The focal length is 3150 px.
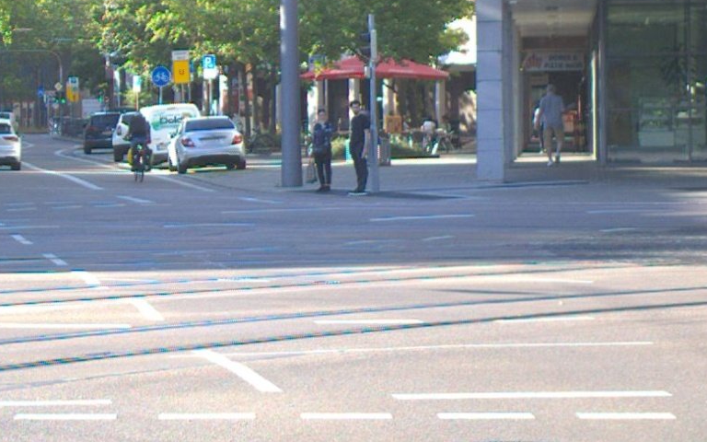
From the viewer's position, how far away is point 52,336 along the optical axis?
22.2 meters

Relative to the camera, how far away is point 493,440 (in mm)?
15134

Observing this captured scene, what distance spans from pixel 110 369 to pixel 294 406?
277 cm

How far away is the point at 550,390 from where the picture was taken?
58.0ft

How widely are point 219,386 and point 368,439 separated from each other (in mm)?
2861

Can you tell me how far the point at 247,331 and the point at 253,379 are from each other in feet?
13.3

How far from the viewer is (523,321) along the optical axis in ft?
76.9

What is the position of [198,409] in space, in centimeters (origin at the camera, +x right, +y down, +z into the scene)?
(-81, 98, 1660)

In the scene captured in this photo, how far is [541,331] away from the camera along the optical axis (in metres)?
22.2

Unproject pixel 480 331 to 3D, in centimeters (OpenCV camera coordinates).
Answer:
(90, 77, 2252)

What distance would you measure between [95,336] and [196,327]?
0.81 m

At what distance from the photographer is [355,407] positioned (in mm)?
16742

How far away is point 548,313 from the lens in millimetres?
24326

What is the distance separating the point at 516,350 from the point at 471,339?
1124mm

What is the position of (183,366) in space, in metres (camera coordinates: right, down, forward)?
(-1.05, 0.90, 19.53)

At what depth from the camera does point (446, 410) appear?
16632mm

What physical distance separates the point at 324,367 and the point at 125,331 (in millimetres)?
3923

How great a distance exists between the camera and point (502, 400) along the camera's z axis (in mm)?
17154
